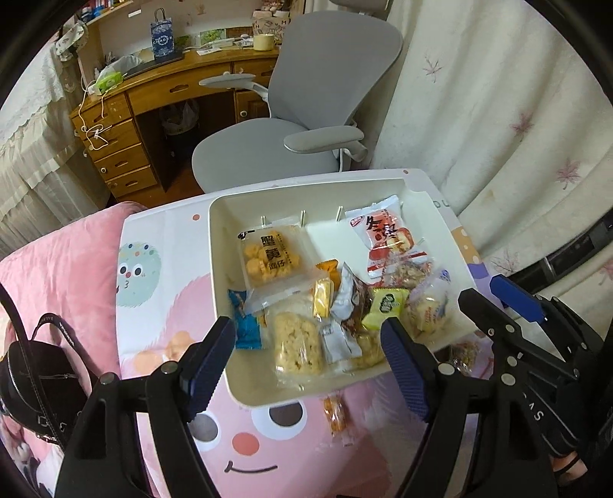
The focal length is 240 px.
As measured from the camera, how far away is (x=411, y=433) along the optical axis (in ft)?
0.770

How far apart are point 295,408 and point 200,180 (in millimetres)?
691

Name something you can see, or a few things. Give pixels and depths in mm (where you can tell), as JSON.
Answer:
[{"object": "cream tray", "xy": [219, 245], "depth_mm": 266}, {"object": "small yellow packet", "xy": [323, 297], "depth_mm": 255}, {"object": "black bag", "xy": [38, 375]}, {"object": "grey office chair", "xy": [307, 115], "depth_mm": 697}, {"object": "green packet", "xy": [385, 307], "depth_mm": 264}]

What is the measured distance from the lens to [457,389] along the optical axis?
0.060 m

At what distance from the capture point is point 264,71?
764 millimetres

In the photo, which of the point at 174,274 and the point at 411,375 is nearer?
the point at 411,375

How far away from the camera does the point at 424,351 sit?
83 mm

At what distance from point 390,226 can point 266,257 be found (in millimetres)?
186

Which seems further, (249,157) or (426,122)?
(249,157)

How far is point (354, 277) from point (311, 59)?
726 millimetres

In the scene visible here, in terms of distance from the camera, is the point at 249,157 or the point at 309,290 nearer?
the point at 309,290

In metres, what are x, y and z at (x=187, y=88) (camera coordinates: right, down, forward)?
(-0.504, -0.735, 0.721)

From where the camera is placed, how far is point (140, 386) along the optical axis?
0.062 metres

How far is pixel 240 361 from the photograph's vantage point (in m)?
0.240

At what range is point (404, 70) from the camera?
1.235 feet

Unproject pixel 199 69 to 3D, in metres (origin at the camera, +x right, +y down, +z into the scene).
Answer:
(-0.439, -0.791, 0.668)

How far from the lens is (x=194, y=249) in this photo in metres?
0.334

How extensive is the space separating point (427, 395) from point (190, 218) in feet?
1.291
